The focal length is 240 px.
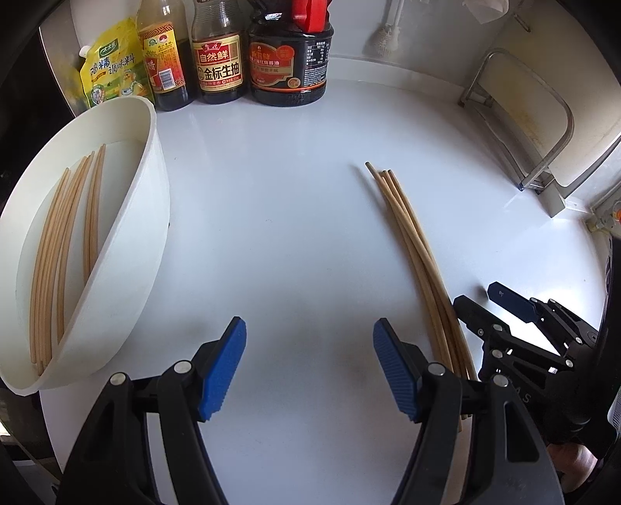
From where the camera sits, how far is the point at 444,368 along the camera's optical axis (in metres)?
0.07

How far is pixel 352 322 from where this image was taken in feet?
0.53

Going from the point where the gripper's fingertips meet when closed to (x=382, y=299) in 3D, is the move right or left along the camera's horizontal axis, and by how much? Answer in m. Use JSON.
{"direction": "right", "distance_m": 0.054}

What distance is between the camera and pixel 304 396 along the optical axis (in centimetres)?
13.9

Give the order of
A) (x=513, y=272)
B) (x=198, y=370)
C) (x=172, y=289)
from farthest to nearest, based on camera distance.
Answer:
1. (x=513, y=272)
2. (x=172, y=289)
3. (x=198, y=370)

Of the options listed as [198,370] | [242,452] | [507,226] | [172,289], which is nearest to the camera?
[198,370]

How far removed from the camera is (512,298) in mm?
149

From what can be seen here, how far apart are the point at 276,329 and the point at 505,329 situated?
15.5 cm

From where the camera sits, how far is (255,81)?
0.23 meters

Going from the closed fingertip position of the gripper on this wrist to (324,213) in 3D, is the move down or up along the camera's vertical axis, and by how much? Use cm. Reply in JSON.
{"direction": "up", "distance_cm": 7.3}

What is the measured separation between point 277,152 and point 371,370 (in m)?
0.21

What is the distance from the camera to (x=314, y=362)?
14.9 centimetres

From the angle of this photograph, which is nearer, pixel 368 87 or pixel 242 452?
pixel 242 452

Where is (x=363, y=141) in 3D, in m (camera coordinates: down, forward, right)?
(-0.131, 0.235, 0.059)

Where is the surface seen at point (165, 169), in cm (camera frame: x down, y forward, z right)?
(-7.3, 15.4, -11.6)

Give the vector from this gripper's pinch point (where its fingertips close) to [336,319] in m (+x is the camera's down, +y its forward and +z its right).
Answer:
(0.006, 0.031, 0.018)

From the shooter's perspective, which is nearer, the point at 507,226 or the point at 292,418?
the point at 292,418

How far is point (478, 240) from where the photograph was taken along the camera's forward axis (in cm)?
20.0

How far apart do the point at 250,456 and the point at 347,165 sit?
0.26 metres

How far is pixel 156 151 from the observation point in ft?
0.40

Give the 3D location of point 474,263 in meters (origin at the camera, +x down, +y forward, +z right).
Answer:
(0.003, 0.189, 0.157)

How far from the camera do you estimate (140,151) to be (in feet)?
0.59

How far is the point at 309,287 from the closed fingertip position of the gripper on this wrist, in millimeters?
41

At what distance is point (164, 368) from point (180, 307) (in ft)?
0.16

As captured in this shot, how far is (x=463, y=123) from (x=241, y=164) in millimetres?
365

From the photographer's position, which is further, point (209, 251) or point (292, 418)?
point (209, 251)

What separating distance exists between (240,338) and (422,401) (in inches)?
3.38
